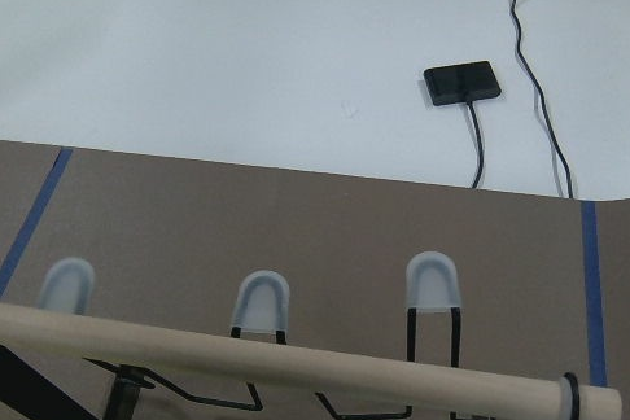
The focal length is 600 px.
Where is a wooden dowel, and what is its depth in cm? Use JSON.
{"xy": [523, 399], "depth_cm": 18.5}
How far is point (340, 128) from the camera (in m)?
0.62
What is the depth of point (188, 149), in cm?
60.7
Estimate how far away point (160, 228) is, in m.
0.43
